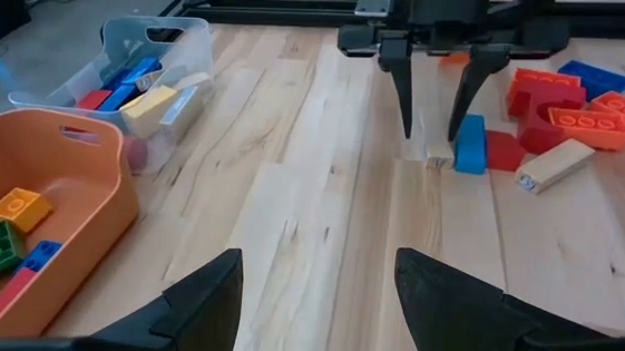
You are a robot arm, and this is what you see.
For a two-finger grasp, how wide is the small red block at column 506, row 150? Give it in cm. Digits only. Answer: 3.4
